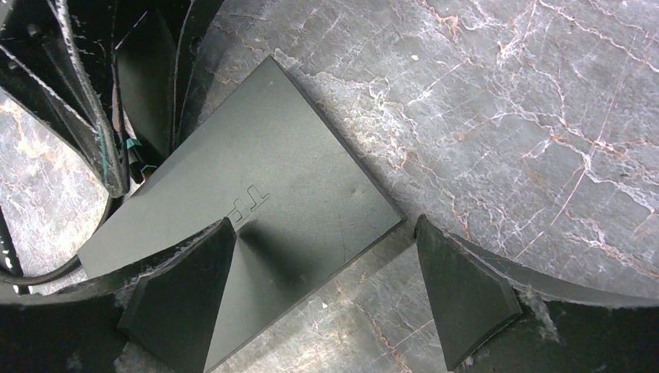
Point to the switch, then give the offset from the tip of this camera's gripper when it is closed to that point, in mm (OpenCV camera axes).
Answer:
(256, 210), offset (-31, -6, 5)

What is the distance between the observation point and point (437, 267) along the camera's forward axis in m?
0.122

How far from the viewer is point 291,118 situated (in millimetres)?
153

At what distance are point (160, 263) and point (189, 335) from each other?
0.026 metres

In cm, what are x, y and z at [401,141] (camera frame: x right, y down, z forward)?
(3.5, -2.2, 16.1)

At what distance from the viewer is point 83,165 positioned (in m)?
0.234

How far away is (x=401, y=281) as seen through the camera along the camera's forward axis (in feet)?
0.511

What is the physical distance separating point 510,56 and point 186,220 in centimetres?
17.0

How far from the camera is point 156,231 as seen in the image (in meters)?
0.174

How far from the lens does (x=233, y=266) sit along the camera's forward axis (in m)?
0.157

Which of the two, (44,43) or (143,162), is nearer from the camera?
(44,43)

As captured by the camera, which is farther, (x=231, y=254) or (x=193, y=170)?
(x=193, y=170)

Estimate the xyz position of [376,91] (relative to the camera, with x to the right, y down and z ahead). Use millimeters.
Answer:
(24, -48, 167)

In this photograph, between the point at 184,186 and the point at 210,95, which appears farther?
the point at 210,95

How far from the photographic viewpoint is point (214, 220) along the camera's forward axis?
0.532 feet

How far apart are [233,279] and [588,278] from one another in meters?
0.149

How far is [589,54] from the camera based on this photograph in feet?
0.452

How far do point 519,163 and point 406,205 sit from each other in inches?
2.02
